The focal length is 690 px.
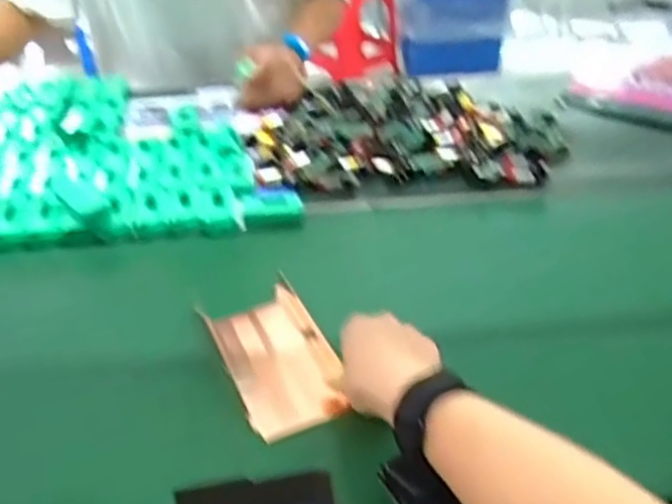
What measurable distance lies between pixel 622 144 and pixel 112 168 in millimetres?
664

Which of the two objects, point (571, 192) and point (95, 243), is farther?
point (571, 192)

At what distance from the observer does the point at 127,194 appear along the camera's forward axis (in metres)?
0.75

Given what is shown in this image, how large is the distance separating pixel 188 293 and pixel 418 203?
0.27 metres

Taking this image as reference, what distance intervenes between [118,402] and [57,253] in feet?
0.55

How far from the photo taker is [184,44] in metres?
1.02

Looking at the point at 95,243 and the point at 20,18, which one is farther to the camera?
the point at 20,18

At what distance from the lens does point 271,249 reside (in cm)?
75.9

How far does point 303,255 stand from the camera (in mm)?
773

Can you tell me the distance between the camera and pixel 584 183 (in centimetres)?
97.6

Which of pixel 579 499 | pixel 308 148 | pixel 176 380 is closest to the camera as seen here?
pixel 579 499

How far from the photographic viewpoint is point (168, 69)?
1.04m

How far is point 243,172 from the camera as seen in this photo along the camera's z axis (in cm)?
78.7

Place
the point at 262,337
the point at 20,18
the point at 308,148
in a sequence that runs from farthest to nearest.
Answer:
the point at 20,18 > the point at 308,148 > the point at 262,337

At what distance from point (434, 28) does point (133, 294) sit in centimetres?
191.9

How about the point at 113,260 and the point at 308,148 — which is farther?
the point at 308,148

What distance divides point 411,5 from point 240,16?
1513 millimetres

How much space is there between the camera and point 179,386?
71.4cm

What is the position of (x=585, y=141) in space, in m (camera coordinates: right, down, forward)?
(0.350, -0.154, 0.963)

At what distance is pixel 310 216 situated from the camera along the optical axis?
0.76 meters

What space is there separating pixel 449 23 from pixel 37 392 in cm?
205.3

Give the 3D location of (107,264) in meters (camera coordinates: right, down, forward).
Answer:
(-0.241, 0.013, 0.725)

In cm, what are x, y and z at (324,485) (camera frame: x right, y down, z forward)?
(-0.5, 11.3, 33.4)
